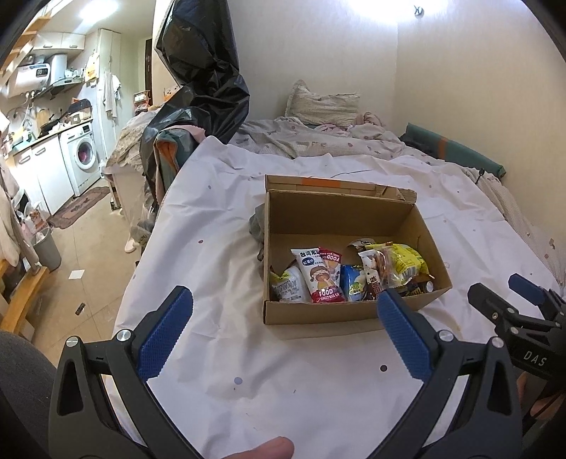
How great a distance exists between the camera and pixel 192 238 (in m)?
0.41

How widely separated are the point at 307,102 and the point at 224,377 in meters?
1.61

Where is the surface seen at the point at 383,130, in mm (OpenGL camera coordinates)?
(628, 609, -1177)

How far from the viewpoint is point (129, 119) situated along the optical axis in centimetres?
242.7

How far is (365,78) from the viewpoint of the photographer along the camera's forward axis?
4.629ft

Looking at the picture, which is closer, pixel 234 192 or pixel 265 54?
pixel 234 192

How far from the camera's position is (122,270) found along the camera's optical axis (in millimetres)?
942

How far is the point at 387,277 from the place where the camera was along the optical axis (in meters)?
0.27

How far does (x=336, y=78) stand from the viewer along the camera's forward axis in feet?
4.59

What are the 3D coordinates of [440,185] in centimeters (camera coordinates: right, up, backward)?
(62.0, 16.4, -69.1)

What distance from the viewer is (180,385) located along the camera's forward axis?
19.3cm

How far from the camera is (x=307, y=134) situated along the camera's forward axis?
3.655 feet

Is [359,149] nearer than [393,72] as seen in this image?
Yes

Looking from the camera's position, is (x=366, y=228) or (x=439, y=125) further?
(x=439, y=125)

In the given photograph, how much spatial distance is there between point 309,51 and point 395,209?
5.195ft

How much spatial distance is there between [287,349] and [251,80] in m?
1.67

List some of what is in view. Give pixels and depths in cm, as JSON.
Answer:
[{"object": "black plastic bag", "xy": [205, 70], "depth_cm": 79.8}, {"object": "open cardboard box", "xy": [318, 312], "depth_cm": 25.0}, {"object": "yellow packet", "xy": [407, 262], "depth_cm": 27.1}, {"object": "dark cloth", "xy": [258, 226], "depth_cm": 44.4}]

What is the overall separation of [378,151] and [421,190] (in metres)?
0.40
